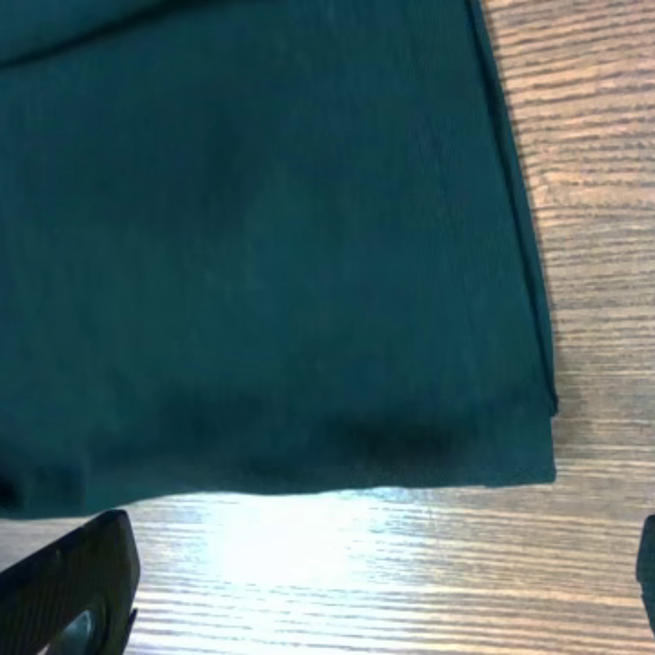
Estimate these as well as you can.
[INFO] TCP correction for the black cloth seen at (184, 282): left: 7.0 cm; up: 0.5 cm
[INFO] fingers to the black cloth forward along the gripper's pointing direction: 10.6 cm
